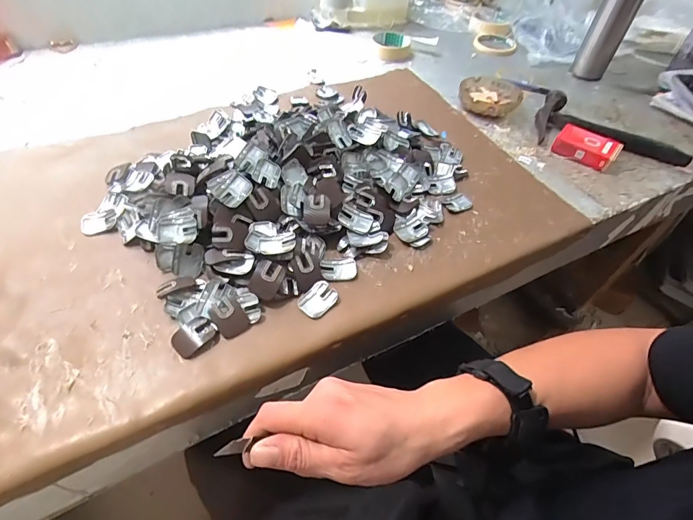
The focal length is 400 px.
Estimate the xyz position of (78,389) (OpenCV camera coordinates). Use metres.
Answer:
(-0.234, 0.113, 0.350)

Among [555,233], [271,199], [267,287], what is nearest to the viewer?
[267,287]

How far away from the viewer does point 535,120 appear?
67.3cm

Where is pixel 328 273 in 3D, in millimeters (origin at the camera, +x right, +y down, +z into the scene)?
(-21, 15, 446)

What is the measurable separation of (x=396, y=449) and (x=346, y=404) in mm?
44

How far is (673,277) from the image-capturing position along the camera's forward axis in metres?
1.26

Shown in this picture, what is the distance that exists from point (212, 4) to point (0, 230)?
66.7 centimetres

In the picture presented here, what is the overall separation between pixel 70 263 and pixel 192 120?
0.28 metres

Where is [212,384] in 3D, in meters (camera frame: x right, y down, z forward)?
(-0.122, 0.113, 0.363)

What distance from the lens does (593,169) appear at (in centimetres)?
60.3

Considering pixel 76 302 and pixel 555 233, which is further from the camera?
pixel 555 233

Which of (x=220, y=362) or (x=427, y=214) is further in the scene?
(x=427, y=214)

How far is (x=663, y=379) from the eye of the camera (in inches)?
12.99

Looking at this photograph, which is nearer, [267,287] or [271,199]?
[267,287]

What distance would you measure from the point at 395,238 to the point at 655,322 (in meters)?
1.22

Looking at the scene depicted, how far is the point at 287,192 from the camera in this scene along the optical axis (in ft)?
1.55

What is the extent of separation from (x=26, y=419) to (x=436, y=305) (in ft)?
1.31

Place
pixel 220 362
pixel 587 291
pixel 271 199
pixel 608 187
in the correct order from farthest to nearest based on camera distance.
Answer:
pixel 587 291 > pixel 608 187 > pixel 271 199 > pixel 220 362

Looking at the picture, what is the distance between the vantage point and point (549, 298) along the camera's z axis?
3.873 ft

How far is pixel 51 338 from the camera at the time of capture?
37.8 centimetres

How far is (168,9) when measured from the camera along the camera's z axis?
80.7cm

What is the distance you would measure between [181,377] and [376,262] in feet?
0.77

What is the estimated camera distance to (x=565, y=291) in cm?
116.1
